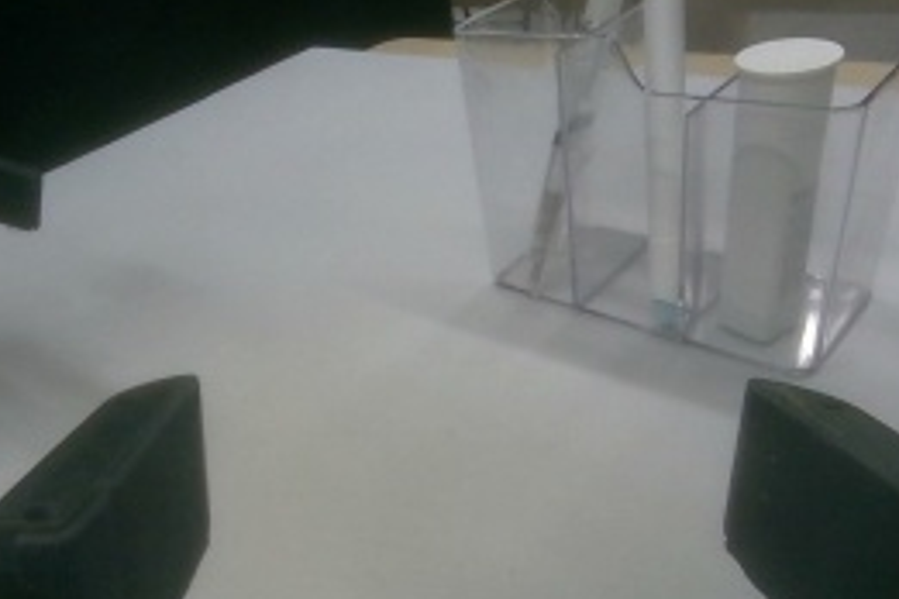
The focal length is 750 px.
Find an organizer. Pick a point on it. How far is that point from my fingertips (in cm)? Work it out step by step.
Where the fingertips would meet: pixel (457, 412), depth ≈ 11.2 cm
Organizer: pixel (711, 246), depth ≈ 22.7 cm
Forward = object depth − fingertip depth = 22.7 − 11.2 = 11.5 cm
Right of the fingertips ≈ 8.6 cm
Down from the fingertips ≈ -4.4 cm
Distance = √(forward² + right² + down²) = √(11.5² + 8.6² + (-4.4)²) = 15.0 cm
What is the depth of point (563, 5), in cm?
27.5
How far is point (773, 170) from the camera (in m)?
0.200
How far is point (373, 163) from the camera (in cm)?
43.7
